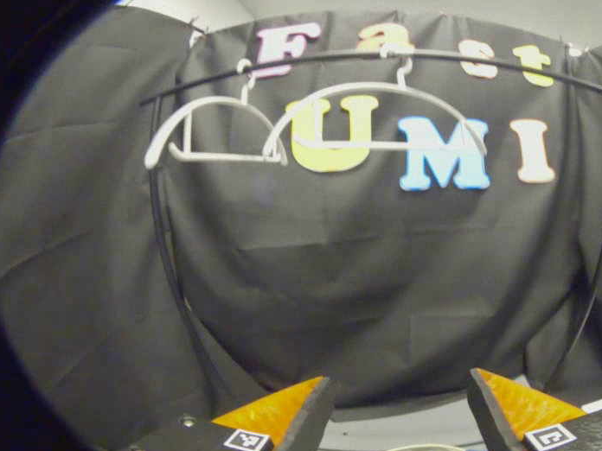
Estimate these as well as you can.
Query: Find out if the point at (403, 403) is farther than 2 m from the camera
[1] No [2] Yes
Result: [1]
Query: If you stretched a string from the point at (270, 318) straight to the point at (387, 72), how long would it be?
[1] 2.035 m [2] 0.663 m [3] 0.379 m [4] 1.162 m
Result: [4]
Query: please estimate depth for the point at (350, 280)
[1] 1.511 m [2] 2.516 m [3] 0.545 m [4] 0.907 m
Result: [4]
Query: Check if the point at (323, 123) is closer to camera than the point at (496, 150).
[1] Yes [2] No
Result: [2]
Query: how far away is the point at (566, 262) from the camera in this shot
[1] 1.186 m [2] 0.708 m
Result: [2]
Query: What's the camera depth reading for the point at (387, 72)?
[1] 1.347 m [2] 2.027 m [3] 0.895 m [4] 3.050 m
Result: [3]
Query: What's the depth of the point at (270, 318) in this frame?
[1] 2.061 m [2] 1.001 m
Result: [2]
Query: Estimate the true distance between the point at (496, 150) and the point at (350, 280).
[1] 0.515 m [2] 0.736 m [3] 0.360 m [4] 1.052 m
Result: [2]
